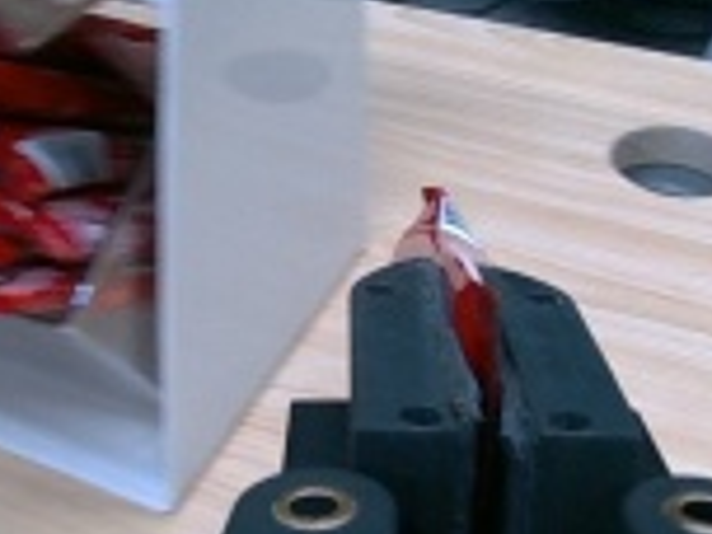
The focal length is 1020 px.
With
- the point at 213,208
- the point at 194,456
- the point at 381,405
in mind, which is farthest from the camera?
the point at 194,456

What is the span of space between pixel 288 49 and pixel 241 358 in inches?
3.28

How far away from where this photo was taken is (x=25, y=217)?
0.208m

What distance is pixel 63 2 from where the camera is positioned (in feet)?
0.620

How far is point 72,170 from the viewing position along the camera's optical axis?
8.77 inches

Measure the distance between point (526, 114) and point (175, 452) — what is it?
0.740ft

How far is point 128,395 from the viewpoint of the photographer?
11.63 inches

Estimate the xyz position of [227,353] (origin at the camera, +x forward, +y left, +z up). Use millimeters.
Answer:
(269, 34, -23)

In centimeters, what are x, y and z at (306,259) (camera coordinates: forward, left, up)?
(30.3, 1.4, 0.2)

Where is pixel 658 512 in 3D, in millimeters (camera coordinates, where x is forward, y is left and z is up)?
(72, -22, -18)

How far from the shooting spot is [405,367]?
0.089 m

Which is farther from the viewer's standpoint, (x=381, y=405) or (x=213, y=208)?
(x=213, y=208)

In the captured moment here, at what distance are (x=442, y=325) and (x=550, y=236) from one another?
263 millimetres

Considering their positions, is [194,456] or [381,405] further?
[194,456]

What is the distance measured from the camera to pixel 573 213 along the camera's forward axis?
0.364m

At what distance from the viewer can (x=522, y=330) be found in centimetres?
9.6

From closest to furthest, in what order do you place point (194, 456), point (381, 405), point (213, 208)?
point (381, 405) → point (213, 208) → point (194, 456)

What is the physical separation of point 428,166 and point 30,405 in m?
0.173

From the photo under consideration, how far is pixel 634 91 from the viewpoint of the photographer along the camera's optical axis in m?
0.430

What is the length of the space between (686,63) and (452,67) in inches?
4.06

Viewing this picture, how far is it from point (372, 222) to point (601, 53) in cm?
16.0

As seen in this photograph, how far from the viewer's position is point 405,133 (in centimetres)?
40.7
